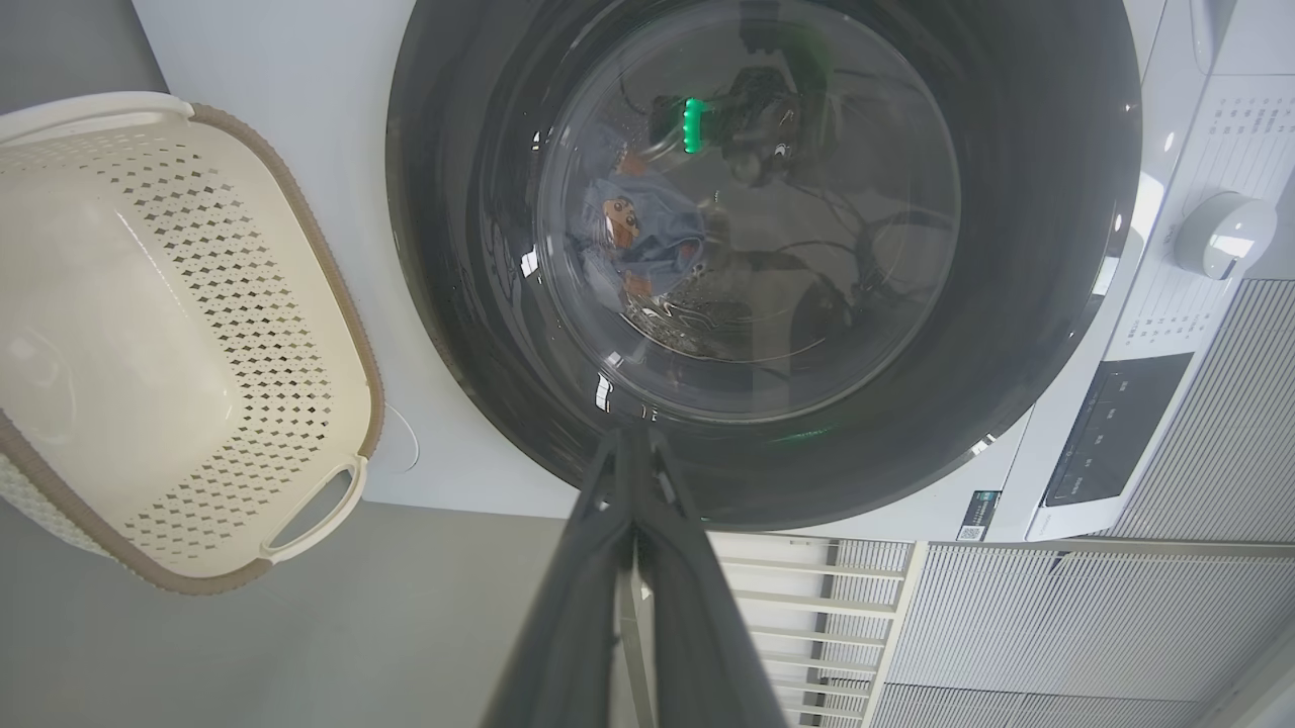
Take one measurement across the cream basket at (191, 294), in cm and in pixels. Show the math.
True size ≈ 29.0 cm
Endpoints: (191, 106), (191, 593)
Apparent size = 593 − 106 = 487 px
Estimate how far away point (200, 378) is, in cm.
40.0
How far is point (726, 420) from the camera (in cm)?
38.0
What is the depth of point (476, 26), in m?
0.262
